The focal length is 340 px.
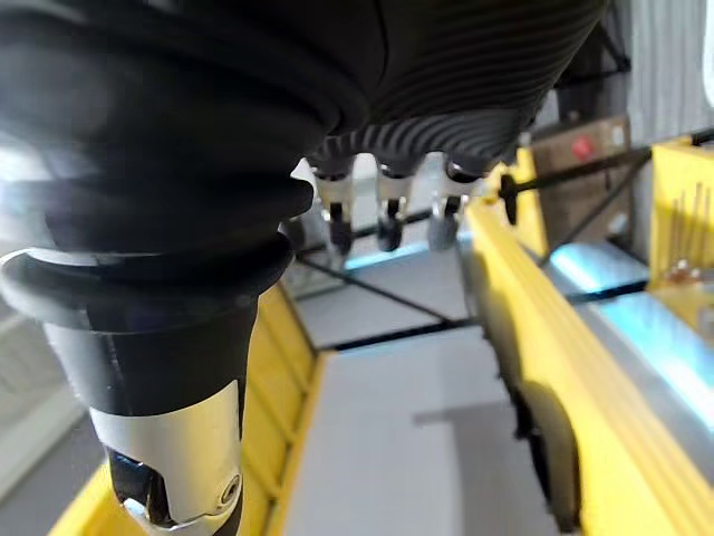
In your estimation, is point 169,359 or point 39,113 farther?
point 169,359

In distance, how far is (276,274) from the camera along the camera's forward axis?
7.8 centimetres

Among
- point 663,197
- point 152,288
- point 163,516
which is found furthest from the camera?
point 663,197

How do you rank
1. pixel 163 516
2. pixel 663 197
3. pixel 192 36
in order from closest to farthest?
pixel 192 36, pixel 163 516, pixel 663 197

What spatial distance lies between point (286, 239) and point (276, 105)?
0.033m

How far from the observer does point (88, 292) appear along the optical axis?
2.28 inches

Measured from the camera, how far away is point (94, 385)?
0.236 ft

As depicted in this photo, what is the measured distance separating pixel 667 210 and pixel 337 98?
3.754 feet

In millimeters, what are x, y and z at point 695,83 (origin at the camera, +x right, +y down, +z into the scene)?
(975, -561, 912)

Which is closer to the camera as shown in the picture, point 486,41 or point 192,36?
point 192,36

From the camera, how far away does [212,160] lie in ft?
0.179

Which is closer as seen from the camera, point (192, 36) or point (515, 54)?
point (192, 36)

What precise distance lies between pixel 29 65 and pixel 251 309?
0.182 ft

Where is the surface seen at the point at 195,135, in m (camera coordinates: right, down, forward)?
(-0.023, -0.022, 0.050)

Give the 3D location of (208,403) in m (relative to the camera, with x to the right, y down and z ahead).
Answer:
(-0.034, 0.029, 0.082)

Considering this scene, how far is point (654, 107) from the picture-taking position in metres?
1.103

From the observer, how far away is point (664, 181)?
2.752ft

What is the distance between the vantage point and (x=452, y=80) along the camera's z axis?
0.074m

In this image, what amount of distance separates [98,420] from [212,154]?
0.227 feet

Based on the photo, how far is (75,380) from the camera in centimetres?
7.4

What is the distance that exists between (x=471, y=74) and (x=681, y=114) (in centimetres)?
142.4

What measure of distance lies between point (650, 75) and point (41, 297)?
5.291 feet

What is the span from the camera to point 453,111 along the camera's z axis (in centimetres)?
8.6
